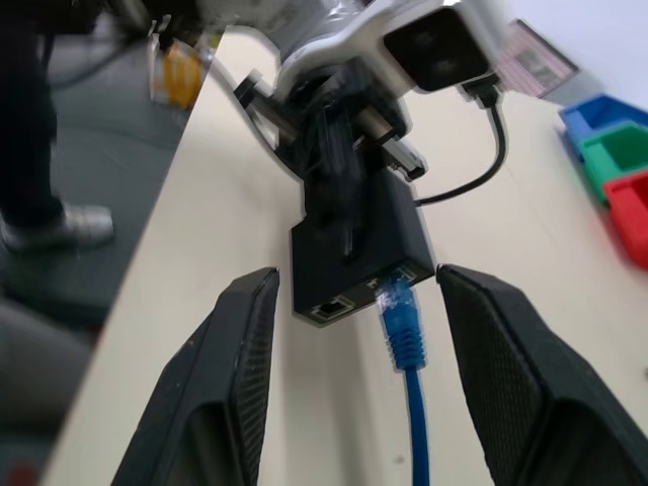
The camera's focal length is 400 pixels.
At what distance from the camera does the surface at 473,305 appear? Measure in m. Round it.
0.08m.
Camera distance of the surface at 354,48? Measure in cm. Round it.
Estimated at 17cm.
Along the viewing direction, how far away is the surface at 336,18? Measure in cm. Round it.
Somewhere near 20cm.
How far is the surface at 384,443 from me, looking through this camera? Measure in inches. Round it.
Approximately 8in.
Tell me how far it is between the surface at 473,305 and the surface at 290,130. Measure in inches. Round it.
Somewhere around 5in.
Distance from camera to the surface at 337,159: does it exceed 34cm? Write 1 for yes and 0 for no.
0
